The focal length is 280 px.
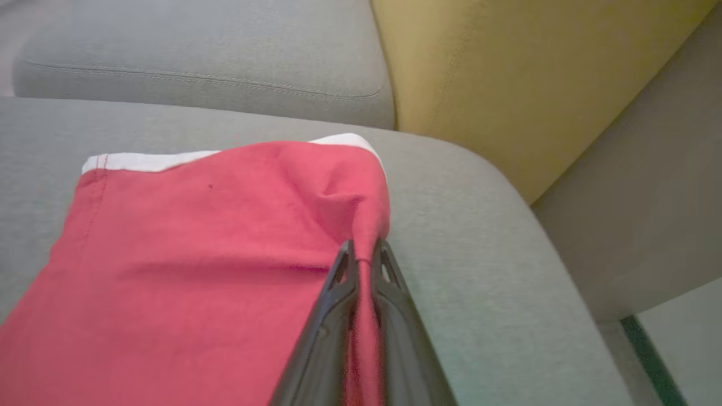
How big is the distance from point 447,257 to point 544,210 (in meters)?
0.424

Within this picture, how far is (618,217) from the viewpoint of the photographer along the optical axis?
409mm

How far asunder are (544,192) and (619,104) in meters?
0.194

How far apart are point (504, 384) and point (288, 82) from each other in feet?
1.400

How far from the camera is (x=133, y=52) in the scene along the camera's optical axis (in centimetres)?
36.6

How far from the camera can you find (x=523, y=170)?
1.455ft

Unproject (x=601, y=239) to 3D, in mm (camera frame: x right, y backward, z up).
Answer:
(381, -431, -23)

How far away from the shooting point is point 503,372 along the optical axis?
17.1cm

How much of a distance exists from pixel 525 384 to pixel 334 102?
0.395 meters

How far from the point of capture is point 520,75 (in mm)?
326

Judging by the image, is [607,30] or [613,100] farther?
[613,100]

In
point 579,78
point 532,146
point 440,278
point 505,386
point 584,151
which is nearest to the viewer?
point 505,386

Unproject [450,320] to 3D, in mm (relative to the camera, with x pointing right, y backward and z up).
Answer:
(59, -184, -63)

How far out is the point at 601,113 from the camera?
0.368 metres

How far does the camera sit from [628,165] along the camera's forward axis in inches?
15.51

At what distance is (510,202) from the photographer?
0.969 feet

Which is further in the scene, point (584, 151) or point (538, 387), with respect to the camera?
point (584, 151)

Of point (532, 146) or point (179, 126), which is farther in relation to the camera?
point (532, 146)

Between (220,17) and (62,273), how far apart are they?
48.9 cm

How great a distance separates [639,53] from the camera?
30.4 cm

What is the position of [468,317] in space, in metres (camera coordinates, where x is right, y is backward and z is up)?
(0.073, -0.189, -0.063)

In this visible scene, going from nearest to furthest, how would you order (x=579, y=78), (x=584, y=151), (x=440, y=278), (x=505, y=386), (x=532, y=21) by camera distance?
(x=505, y=386) < (x=440, y=278) < (x=532, y=21) < (x=579, y=78) < (x=584, y=151)

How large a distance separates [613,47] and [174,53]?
55.6 centimetres
